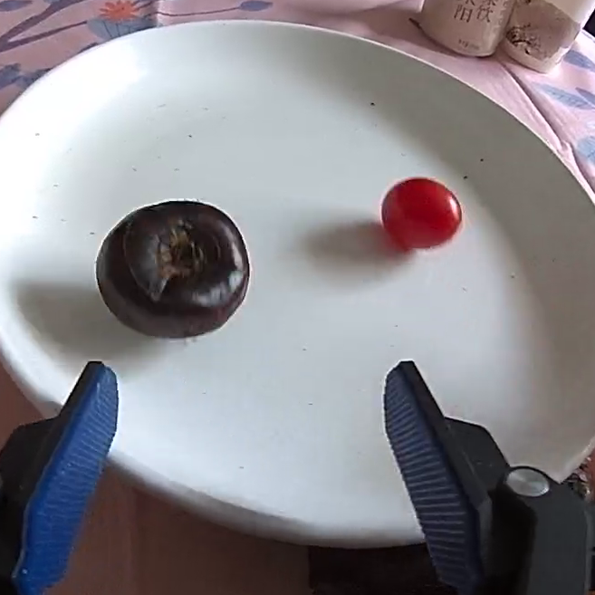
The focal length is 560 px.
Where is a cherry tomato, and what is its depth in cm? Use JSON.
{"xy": [419, 210], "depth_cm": 20.5}
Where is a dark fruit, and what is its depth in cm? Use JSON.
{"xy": [173, 272], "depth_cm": 15.4}
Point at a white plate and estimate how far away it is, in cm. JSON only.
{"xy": [289, 129], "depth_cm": 26.6}
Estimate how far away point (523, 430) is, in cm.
15.8
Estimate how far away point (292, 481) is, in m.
0.142
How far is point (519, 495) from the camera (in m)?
0.070
